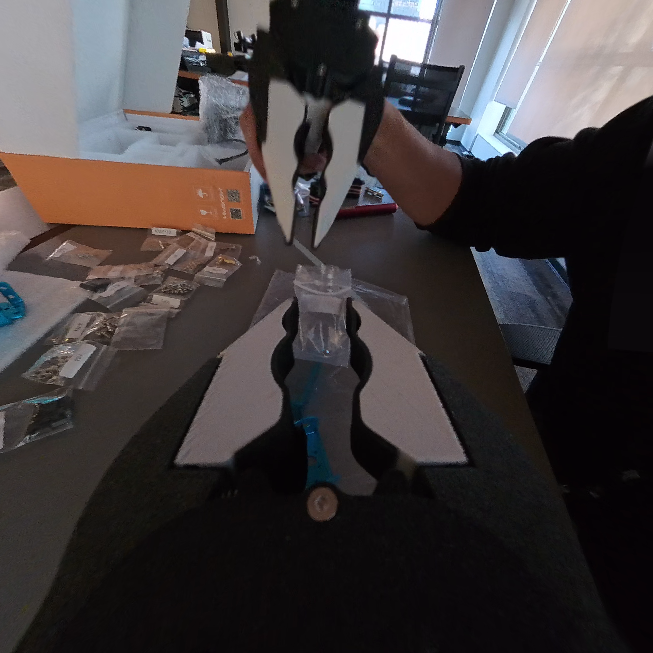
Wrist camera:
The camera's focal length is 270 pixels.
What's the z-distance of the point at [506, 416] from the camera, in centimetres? 24.3 centimetres
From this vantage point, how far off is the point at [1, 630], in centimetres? 12.9 centimetres
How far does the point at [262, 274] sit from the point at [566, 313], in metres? 2.024 metres
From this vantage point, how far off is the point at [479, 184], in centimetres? 36.1 centimetres
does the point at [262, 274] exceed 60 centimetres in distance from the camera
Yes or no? no
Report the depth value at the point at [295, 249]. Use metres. 0.402 metres
